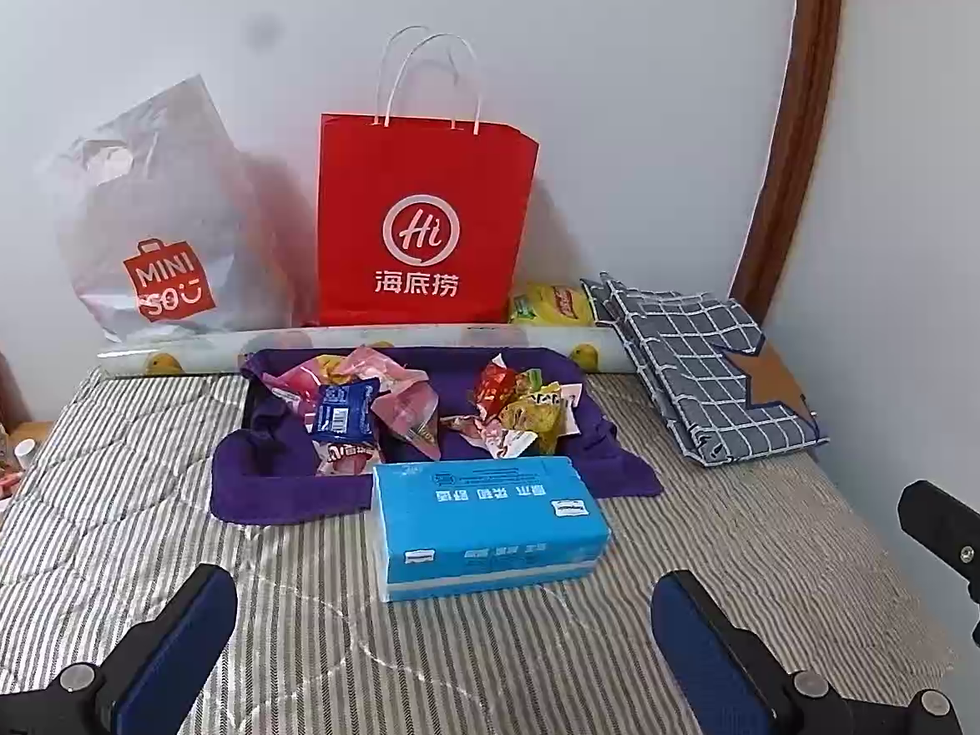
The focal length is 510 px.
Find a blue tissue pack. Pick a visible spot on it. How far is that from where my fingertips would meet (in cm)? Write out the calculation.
Where the fingertips would meet: pixel (444, 560), depth ≈ 13.1 cm
Blue tissue pack: pixel (492, 524), depth ≈ 33.3 cm
Forward = object depth - fingertip depth = 33.3 - 13.1 = 20.2 cm
Right of the fingertips ≈ 3.1 cm
Down from the fingertips ≈ 2.9 cm
Total distance = √(forward² + right² + down²) = √(20.2² + 3.1² + 2.9²) = 20.6 cm
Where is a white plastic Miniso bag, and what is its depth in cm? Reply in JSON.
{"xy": [163, 234], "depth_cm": 44.2}
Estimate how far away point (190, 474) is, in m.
0.42
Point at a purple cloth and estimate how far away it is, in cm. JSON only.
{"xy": [265, 463], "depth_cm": 42.1}
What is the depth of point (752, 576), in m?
0.38
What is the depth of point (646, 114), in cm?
58.2
